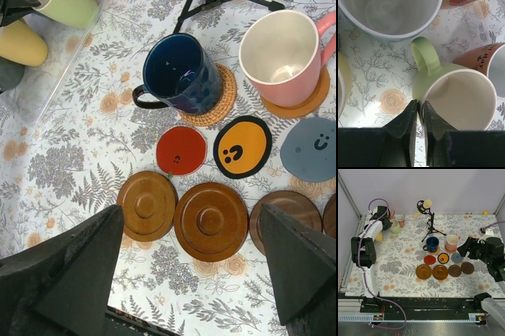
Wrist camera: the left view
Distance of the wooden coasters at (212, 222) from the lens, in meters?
Somewhere near 0.417 m.
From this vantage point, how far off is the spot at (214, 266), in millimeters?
The spot at (214, 266) sits about 411 mm away.
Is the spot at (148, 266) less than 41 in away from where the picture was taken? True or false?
True.
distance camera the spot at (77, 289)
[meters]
Maybe 0.093 m.
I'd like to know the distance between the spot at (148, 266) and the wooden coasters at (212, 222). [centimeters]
About 12.6 cm, straight-line.
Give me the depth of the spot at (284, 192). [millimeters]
Close to 374 mm.
